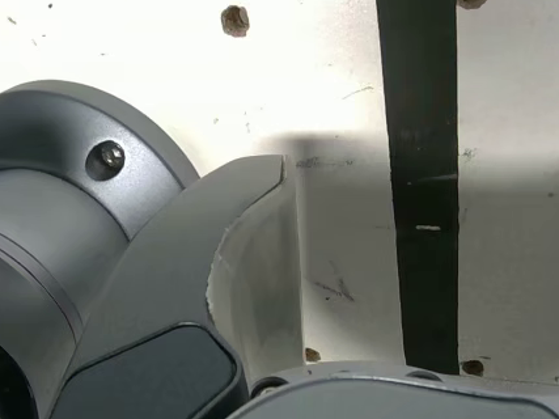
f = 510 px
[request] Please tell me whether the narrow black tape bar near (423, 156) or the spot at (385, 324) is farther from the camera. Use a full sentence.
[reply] Of the two, the narrow black tape bar near (423, 156) and the spot at (385, 324), the farther is the spot at (385, 324).
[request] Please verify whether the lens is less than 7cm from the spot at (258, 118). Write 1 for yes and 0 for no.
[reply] 0
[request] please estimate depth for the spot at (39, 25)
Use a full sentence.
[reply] Seen from the camera, the spot at (39, 25) lies at a depth of 16.5cm.
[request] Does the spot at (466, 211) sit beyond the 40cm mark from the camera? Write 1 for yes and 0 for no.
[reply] 0
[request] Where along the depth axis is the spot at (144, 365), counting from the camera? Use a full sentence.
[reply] The estimated depth of the spot at (144, 365) from the camera is 7.1cm.
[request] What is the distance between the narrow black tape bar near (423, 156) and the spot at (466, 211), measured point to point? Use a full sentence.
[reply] The direct distance between the narrow black tape bar near (423, 156) and the spot at (466, 211) works out to 2.3cm.
